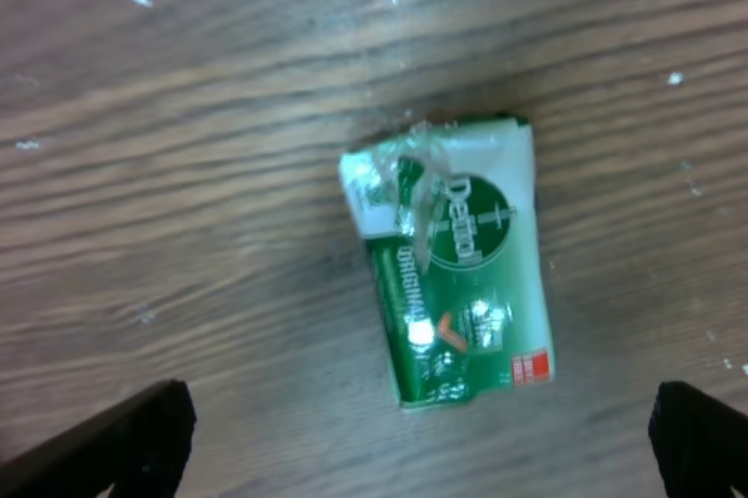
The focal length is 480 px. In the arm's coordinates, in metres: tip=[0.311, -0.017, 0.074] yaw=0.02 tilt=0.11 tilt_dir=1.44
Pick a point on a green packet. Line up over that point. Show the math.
Green packet: at (440, 183)
Going straight down, the gripper lands at: (412, 291)
Error right in the image ≈ 0.008 m
Error up in the image ≈ 0.034 m
Image right, in the arm's axes = (cos(yaw), sin(yaw)) = (cos(0.02), sin(0.02)) = (1.000, 0.020)
Image up, in the arm's axes = (-sin(yaw), cos(yaw)) = (-0.020, 1.000)
Move = error right × image right + error up × image up = 0.008 × (1.000, 0.020) + 0.034 × (-0.020, 1.000) = (0.007, 0.034) m
Goal = tip + move = (0.311, -0.017) + (0.007, 0.034) = (0.318, 0.017) m
Length of the move = √(0.007² + 0.034²) = 0.035 m
Lined up before the move (within 0.02 m)? 0.035 ≥ 0.02, so no
